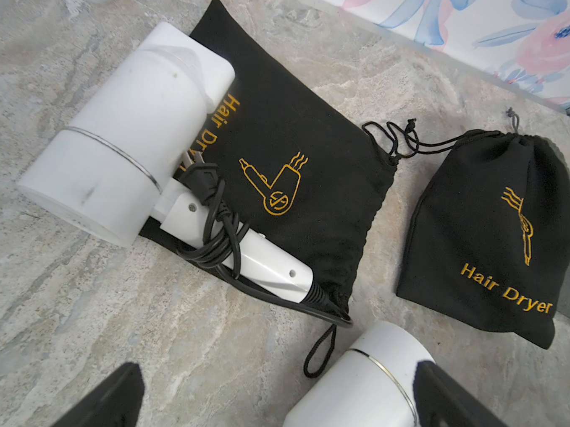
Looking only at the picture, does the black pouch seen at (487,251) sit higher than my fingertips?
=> Yes.
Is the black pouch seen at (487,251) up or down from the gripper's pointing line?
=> Shift down.
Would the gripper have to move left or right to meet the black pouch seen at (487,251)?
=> Right, no doubt.
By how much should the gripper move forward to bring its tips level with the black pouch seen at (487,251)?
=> Around 7.0 in to go.
